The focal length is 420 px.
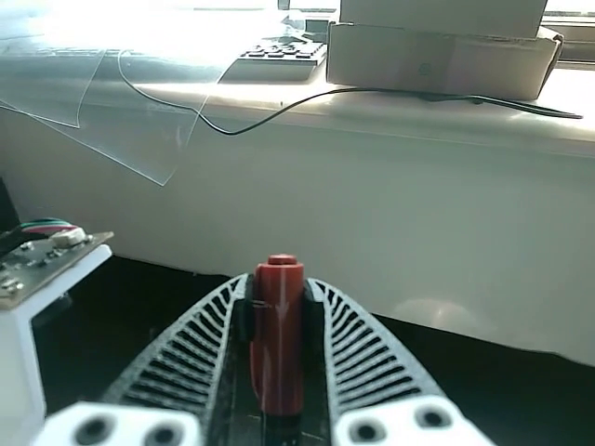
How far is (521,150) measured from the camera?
341 millimetres

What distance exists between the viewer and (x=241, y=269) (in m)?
0.539

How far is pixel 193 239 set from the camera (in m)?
0.535

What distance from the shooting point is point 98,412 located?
7.4cm

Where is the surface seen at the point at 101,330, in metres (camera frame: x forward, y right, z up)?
(0.513, -0.231, -0.137)

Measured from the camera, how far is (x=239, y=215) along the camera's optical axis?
0.485 m

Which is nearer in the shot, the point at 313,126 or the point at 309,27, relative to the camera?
the point at 313,126

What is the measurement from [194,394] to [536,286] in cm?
41.7

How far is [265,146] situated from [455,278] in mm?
236

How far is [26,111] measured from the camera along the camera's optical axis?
1.455ft

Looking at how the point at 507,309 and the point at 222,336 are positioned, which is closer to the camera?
the point at 222,336

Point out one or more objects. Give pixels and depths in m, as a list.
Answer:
- cardboard box (438, 42): 0.342 m
- red marker (278, 344): 0.128 m
- white wall (371, 213): 0.426 m

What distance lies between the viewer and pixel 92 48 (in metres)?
0.457

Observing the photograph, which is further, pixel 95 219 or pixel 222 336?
pixel 95 219

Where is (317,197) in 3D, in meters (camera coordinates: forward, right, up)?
(0.436, 0.025, 0.020)

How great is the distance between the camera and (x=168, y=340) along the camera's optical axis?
10.0cm

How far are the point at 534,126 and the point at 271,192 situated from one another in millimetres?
246

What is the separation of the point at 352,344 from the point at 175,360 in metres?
0.041
